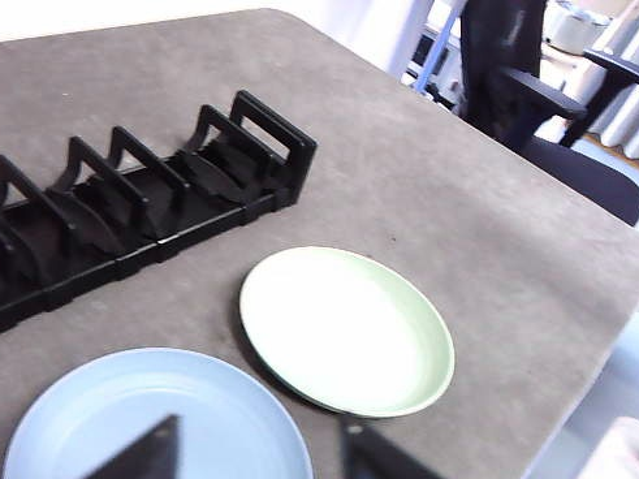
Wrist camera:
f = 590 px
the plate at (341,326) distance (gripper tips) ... 43.2 centimeters
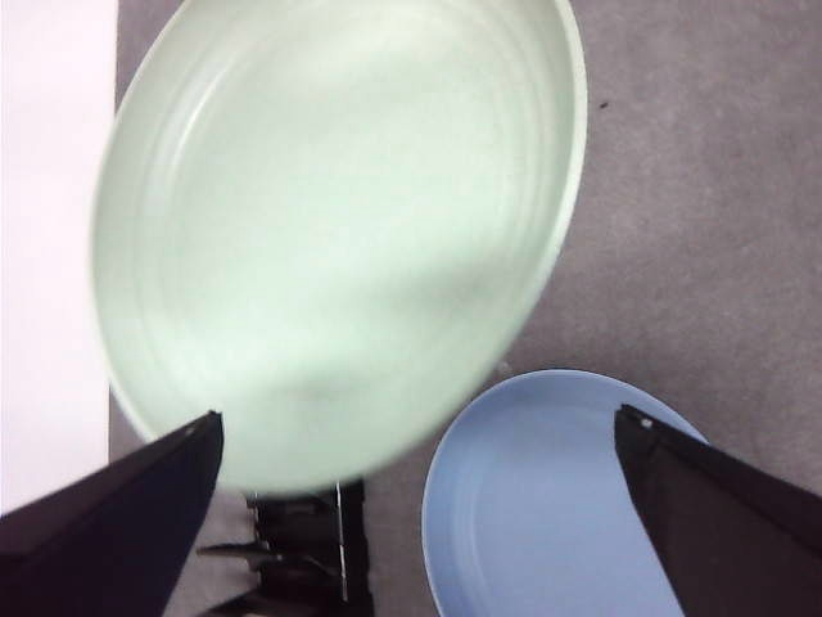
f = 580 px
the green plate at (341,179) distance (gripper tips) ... 14.0 centimeters
